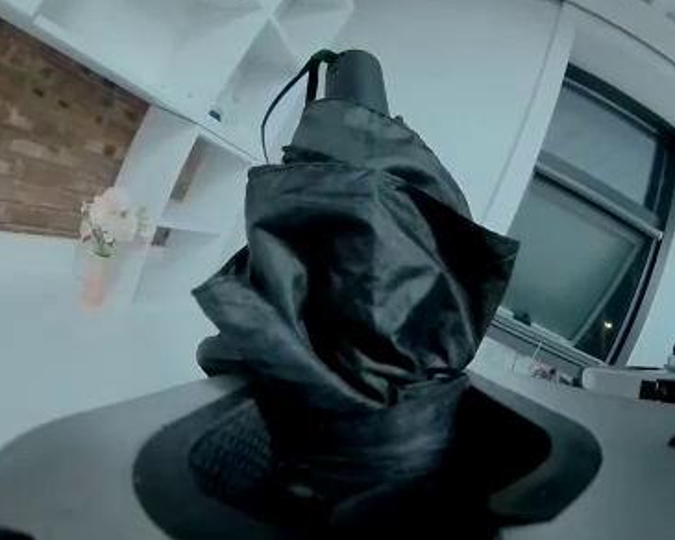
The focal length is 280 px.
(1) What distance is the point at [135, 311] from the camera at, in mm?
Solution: It's 670mm away.
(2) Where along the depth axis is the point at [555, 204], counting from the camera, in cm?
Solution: The depth is 118cm.
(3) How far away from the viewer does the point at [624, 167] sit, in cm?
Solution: I'd estimate 109cm.
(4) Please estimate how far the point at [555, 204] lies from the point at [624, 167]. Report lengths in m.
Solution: Just about 0.62m.
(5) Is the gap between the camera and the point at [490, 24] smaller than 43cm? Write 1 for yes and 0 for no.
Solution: 0
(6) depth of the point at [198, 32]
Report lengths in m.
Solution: It's 0.54m away.
